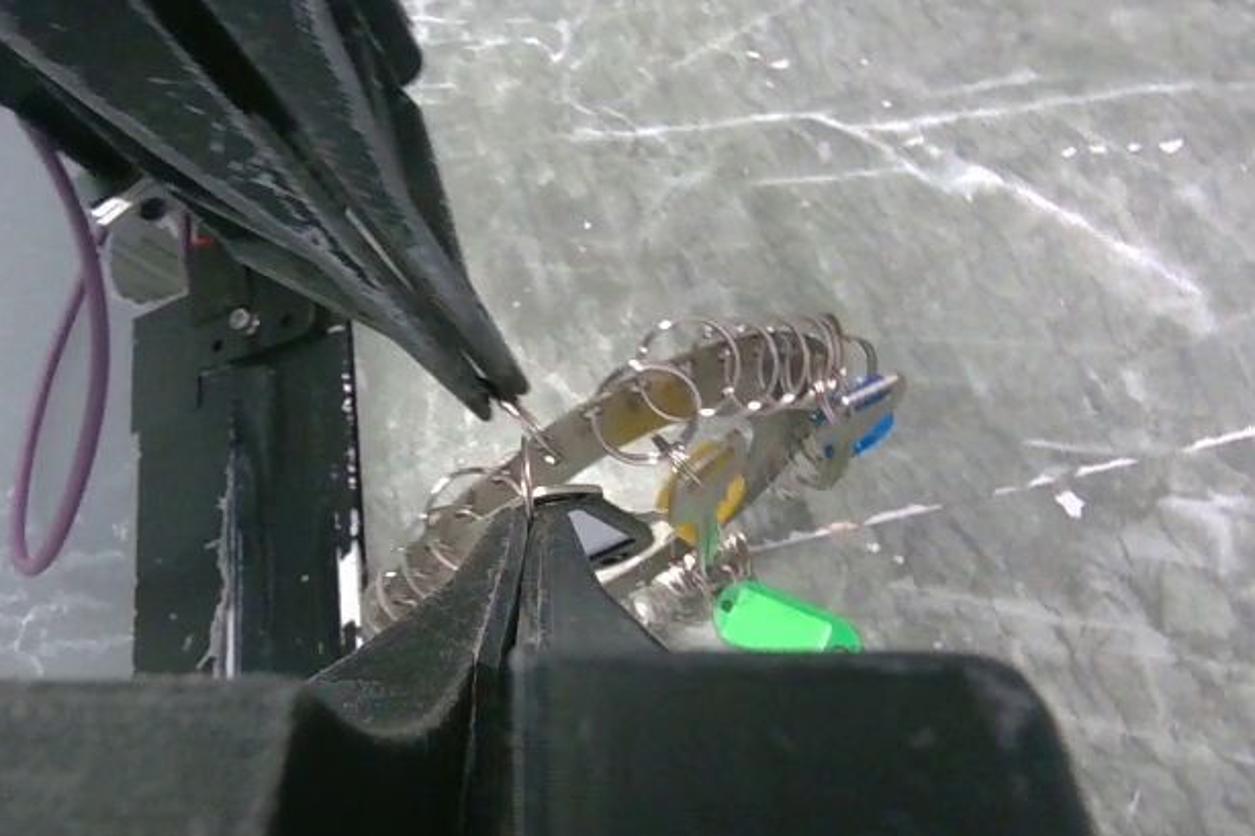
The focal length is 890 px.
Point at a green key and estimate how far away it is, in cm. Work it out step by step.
Location: (783, 620)
Edges: (714, 615), (834, 615)
Span in pixels = 834 - 714 = 120 px
Physical span ≈ 3.9 cm
Distance from the camera = focal length · physical span / span in pixels = 890 · 3.9 / 120 = 28.9 cm
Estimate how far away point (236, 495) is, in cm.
39.5
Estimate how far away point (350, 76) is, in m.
0.14
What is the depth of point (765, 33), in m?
0.37
